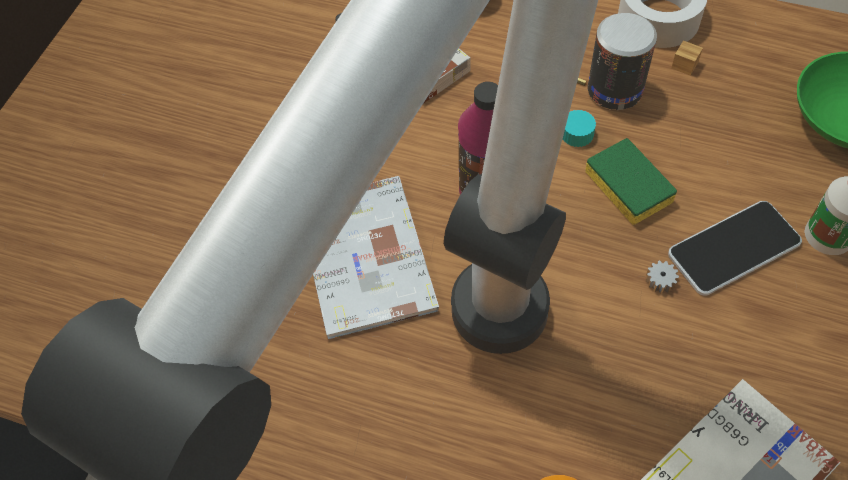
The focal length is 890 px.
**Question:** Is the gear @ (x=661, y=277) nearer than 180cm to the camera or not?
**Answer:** Yes.

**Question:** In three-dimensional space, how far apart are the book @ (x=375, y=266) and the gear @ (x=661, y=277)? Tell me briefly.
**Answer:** 33.4cm

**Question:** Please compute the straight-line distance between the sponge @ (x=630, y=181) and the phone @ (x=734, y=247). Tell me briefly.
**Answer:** About 14.5cm, straight-line.

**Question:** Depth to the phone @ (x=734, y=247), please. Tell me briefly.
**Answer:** Roughly 105.7cm from the viewpoint.

